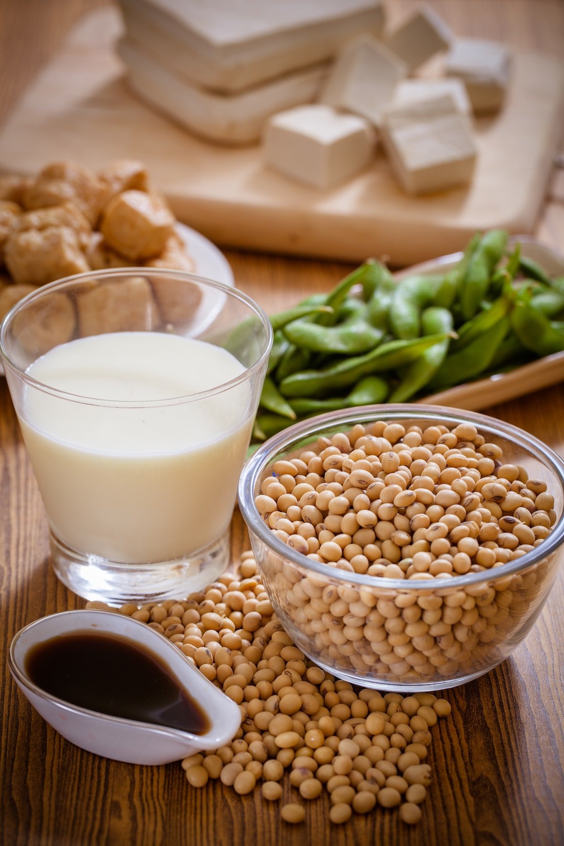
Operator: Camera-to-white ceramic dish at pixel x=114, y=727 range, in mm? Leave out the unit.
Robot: 396
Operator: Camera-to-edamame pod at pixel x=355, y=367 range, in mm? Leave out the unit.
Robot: 518
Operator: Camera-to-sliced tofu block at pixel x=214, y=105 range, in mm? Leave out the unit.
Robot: 679
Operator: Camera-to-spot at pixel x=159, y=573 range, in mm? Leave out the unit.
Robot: 455
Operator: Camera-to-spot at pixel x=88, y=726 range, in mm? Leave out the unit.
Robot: 400
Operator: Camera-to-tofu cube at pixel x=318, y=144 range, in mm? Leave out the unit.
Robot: 638
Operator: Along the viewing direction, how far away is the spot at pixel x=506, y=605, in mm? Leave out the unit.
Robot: 408
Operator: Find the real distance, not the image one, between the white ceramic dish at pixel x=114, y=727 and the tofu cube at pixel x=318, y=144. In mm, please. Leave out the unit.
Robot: 337
